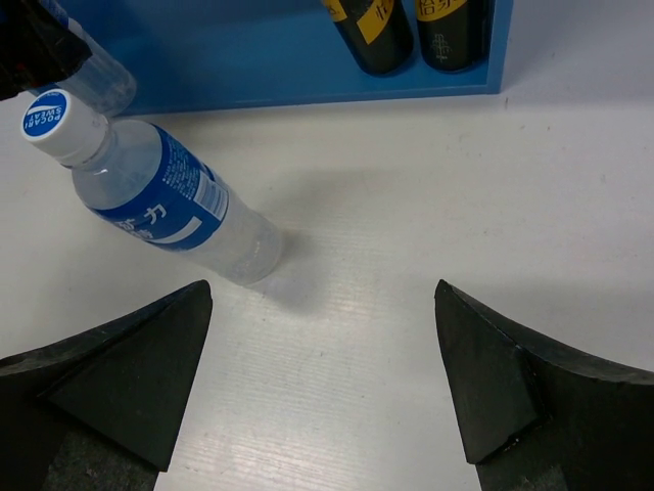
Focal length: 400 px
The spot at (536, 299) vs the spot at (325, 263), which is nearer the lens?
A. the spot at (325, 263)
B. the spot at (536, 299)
B. the spot at (536, 299)
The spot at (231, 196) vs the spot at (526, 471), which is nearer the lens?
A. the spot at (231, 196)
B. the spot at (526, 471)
B. the spot at (526, 471)
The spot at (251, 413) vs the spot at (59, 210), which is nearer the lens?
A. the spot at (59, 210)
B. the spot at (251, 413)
B. the spot at (251, 413)
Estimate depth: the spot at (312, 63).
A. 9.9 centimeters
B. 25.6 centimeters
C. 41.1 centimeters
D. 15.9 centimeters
C. 41.1 centimeters
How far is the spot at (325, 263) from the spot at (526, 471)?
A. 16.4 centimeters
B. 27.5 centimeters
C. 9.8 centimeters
B. 27.5 centimeters
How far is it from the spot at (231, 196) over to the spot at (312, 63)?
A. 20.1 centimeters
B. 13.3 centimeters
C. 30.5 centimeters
A. 20.1 centimeters
